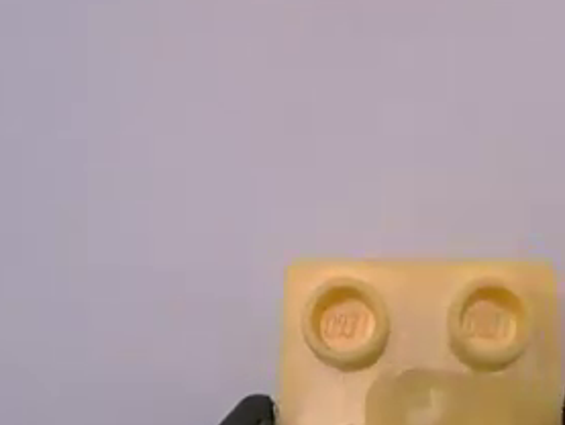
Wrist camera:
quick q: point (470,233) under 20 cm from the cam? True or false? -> True.
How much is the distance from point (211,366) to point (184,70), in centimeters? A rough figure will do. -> 5 cm
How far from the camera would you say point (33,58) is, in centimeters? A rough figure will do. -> It's 13 cm away.
